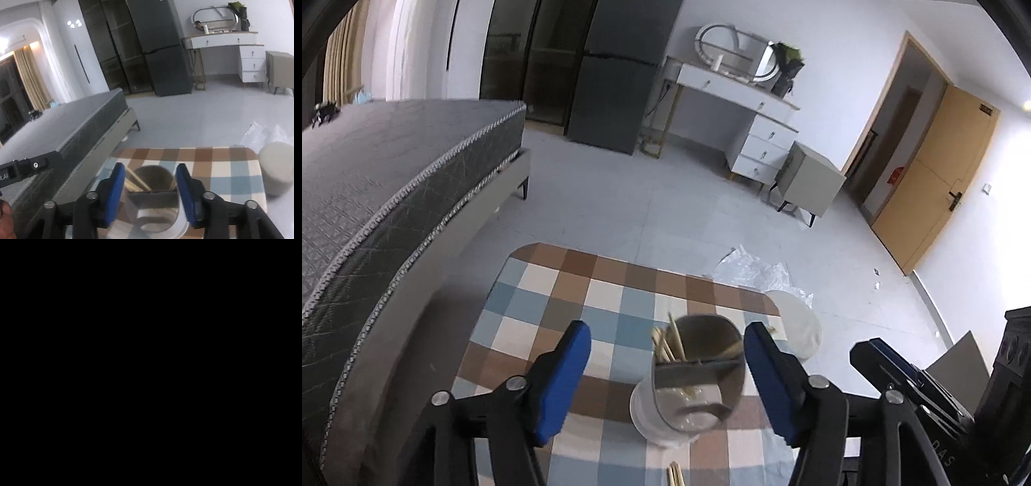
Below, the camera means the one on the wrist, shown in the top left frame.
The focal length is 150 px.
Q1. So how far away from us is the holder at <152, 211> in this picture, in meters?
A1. 0.270 m

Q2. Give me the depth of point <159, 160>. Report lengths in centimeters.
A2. 53.2 cm

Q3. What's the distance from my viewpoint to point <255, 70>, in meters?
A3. 1.372 m

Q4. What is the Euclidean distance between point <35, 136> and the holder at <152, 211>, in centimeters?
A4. 125.1 cm

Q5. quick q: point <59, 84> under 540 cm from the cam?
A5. Yes

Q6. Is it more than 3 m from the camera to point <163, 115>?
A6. No

